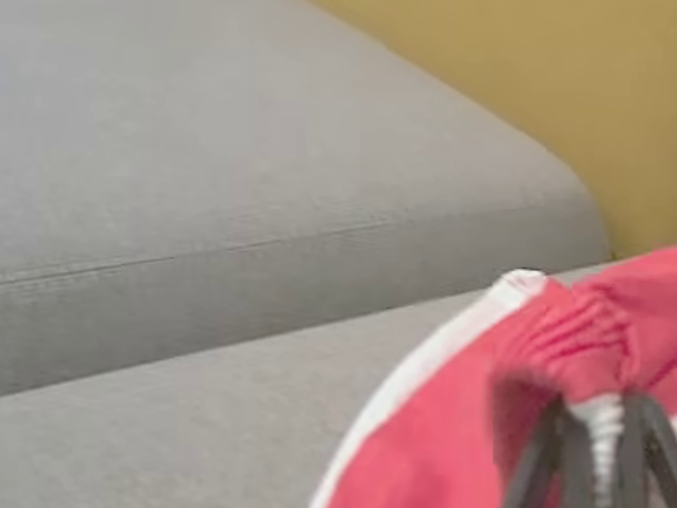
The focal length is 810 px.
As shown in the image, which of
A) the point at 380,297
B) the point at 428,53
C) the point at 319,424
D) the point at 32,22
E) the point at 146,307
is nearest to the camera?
the point at 319,424

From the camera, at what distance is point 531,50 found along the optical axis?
0.817 m

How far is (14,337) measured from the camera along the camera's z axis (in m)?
0.496

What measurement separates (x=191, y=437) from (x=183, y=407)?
0.023 metres

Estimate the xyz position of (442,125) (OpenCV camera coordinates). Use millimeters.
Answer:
(88, -110, 713)

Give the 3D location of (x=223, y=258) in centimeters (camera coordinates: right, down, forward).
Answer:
(-6.6, 0.4, 54.2)

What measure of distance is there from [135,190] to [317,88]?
0.729ft

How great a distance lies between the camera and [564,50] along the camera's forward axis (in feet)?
2.545

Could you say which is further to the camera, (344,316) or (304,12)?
(304,12)

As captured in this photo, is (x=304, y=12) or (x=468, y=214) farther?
(x=304, y=12)

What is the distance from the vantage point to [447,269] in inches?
23.59

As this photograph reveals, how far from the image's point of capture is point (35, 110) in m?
0.635

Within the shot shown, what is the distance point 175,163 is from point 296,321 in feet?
0.422

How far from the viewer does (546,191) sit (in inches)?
26.02

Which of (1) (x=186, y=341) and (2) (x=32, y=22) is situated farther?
(2) (x=32, y=22)

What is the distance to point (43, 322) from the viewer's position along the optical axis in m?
0.501

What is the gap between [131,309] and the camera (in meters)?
0.518

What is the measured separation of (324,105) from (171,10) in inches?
10.93

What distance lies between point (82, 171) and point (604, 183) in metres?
0.430

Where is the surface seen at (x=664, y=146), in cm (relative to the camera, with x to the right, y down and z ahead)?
(27.7, -9.9, 67.8)

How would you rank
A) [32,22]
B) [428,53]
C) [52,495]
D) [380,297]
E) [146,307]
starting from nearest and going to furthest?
[52,495], [146,307], [380,297], [32,22], [428,53]

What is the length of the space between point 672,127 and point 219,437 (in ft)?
1.682

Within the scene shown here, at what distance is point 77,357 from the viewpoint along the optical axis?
1.660 ft
